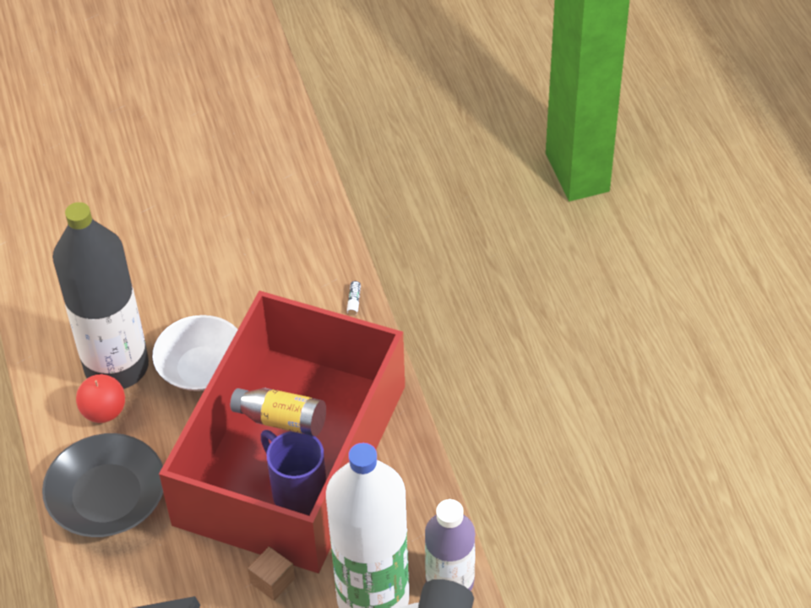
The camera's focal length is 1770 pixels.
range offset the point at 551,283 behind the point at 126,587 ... 1.26m.
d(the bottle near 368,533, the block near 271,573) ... 0.23m.
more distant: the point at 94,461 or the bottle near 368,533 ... The point at 94,461.
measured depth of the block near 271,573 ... 2.13m.
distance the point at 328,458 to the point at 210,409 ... 0.17m.
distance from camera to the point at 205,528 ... 2.19m.
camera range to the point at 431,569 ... 2.10m.
